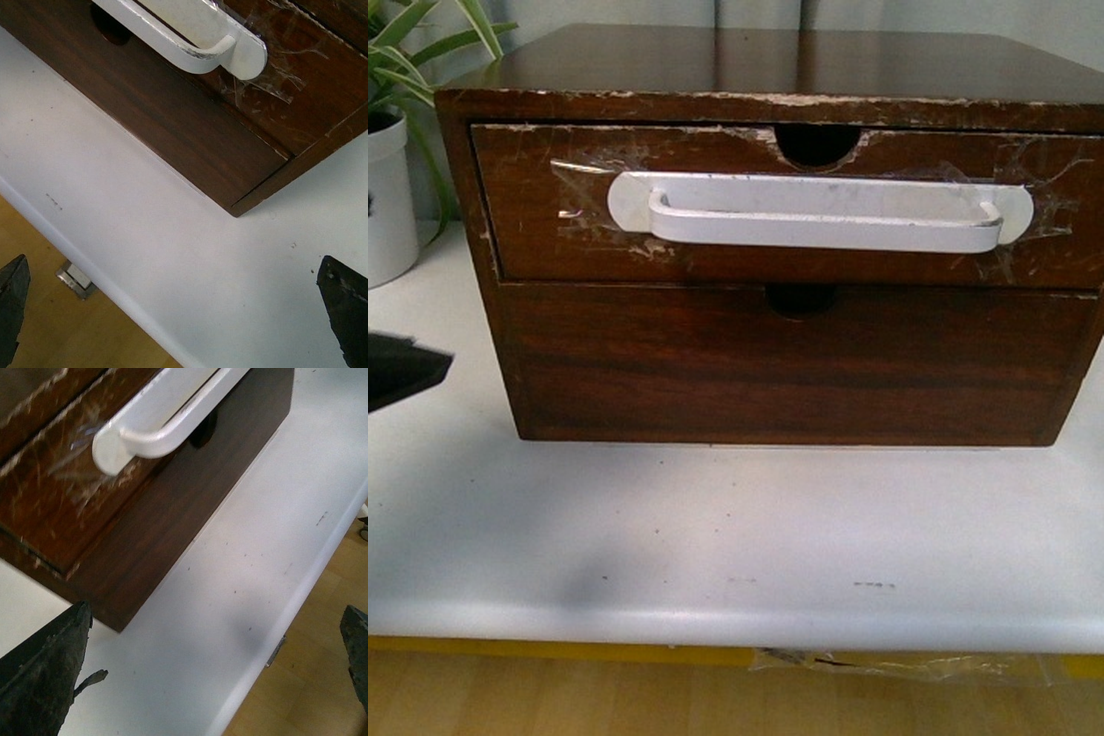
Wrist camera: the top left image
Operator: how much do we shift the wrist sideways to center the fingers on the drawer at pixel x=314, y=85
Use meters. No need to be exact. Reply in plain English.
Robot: With respect to the gripper tips, the lateral displacement of the drawer at pixel x=314, y=85 is 0.09 meters right.
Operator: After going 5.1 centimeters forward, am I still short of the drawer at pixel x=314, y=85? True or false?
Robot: true
